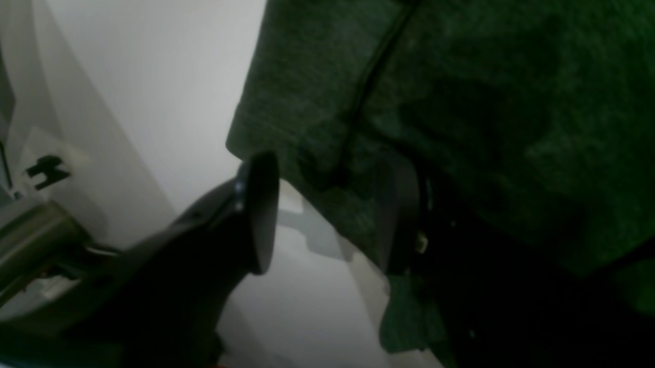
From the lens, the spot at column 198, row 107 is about 16 cm away.
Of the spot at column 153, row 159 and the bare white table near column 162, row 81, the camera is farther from the spot at column 153, row 159.
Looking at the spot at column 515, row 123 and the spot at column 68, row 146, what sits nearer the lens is the spot at column 515, row 123.
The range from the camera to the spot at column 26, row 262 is 38 cm.
